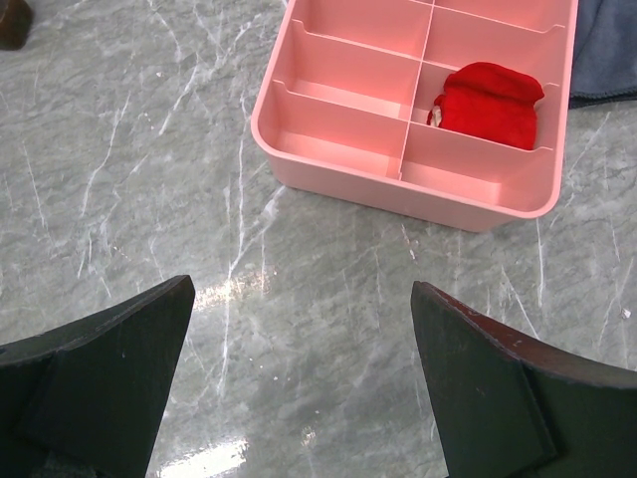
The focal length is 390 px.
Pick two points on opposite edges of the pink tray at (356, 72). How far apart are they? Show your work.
Actual size ~ 24.3 cm
Opposite edges: (253, 115), (565, 115)
Size in pixels = 565 - 253 = 312 px
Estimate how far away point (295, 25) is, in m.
0.32
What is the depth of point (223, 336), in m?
0.33
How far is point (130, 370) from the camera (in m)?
0.10
